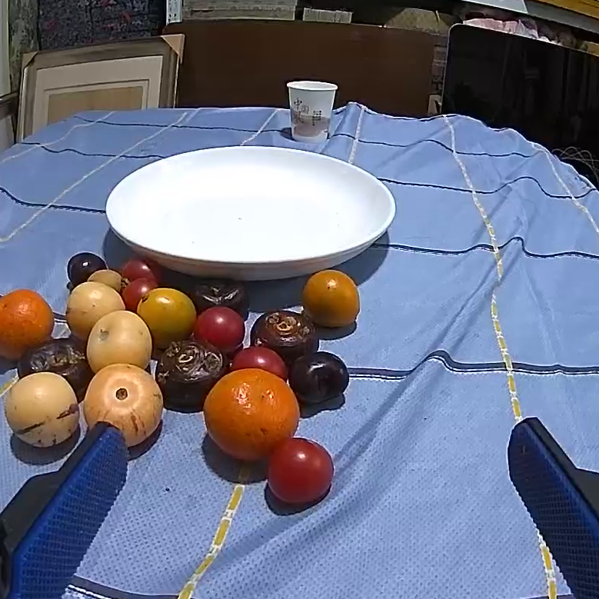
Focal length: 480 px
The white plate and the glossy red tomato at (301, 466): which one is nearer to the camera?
Between the white plate and the glossy red tomato at (301, 466), the one more in the foreground is the glossy red tomato.
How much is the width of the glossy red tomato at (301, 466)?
The width across the glossy red tomato at (301, 466) works out to 2.9 cm.
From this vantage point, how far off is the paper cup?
The distance from the camera to the paper cup is 63.3 cm.
